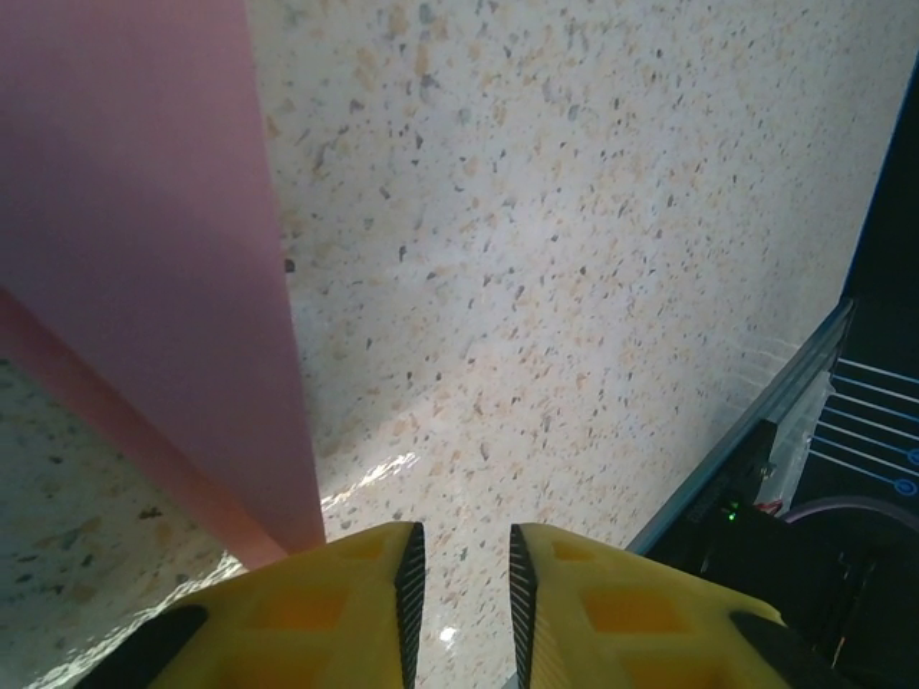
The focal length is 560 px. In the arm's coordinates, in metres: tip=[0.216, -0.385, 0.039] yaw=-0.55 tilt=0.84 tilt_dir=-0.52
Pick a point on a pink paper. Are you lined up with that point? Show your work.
Pink paper: pixel (141, 259)
Where the gripper would land if lowered straight down: (364, 478)
Error right in the picture ≈ -0.031 m
Error up in the picture ≈ 0.052 m
Picture right, in the arm's axes = (cos(yaw), sin(yaw)) = (cos(-0.55), sin(-0.55)) = (0.853, -0.523)
Picture up, in the arm's axes = (-sin(yaw), cos(yaw)) = (0.523, 0.853)
Move = error right × picture right + error up × picture up = -0.031 × (0.853, -0.523) + 0.052 × (0.523, 0.853) = (0.001, 0.061) m
Target = tip + move = (0.216, -0.385) + (0.001, 0.061) = (0.217, -0.324) m
Length of the move = √(0.001² + 0.061²) = 0.061 m
Lined up (within 0.02 m)? 0.061 ≥ 0.02, so no
